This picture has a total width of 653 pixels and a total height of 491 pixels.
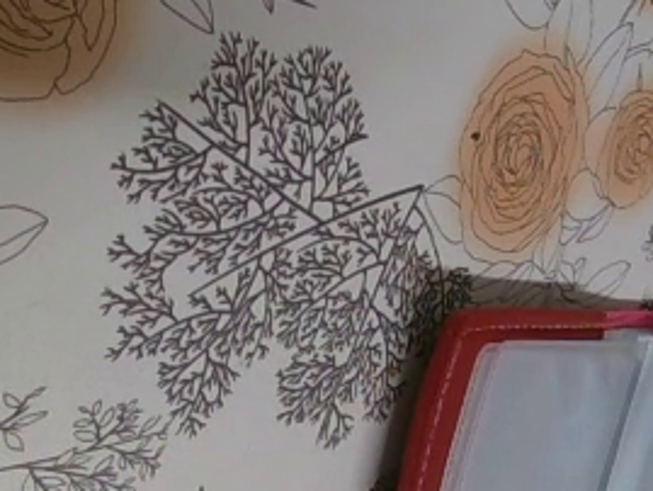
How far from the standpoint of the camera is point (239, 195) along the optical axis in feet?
0.455

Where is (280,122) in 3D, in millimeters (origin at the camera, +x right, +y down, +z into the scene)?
(-7, -18, 141)

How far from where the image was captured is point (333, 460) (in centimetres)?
16.8

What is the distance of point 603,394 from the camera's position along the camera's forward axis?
211 mm

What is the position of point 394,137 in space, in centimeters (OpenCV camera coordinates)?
(1.1, -1.8, 15.9)

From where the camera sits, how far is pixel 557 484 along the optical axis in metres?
0.207

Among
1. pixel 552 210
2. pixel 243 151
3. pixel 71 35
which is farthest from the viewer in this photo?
pixel 552 210

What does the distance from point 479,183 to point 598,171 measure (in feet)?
0.133

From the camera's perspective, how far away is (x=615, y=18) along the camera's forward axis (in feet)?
0.642

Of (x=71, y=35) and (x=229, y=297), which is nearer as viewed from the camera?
(x=71, y=35)

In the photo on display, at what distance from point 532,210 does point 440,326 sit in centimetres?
3.2

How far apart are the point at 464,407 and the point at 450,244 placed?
30 millimetres

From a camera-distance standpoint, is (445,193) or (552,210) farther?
(552,210)

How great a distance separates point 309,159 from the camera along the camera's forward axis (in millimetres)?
147

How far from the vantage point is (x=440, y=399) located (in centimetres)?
17.1

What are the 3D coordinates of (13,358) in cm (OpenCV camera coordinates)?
(-4.0, 1.5, 11.9)

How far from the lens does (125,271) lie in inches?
5.04

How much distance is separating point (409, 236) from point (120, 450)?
0.063 meters

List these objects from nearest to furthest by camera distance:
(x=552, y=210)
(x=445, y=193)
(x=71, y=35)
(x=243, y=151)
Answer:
(x=71, y=35) < (x=243, y=151) < (x=445, y=193) < (x=552, y=210)

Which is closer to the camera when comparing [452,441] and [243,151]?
[243,151]

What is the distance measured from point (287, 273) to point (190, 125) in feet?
0.102

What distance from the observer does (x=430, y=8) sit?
15.8 cm

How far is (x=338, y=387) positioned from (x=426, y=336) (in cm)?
2.3
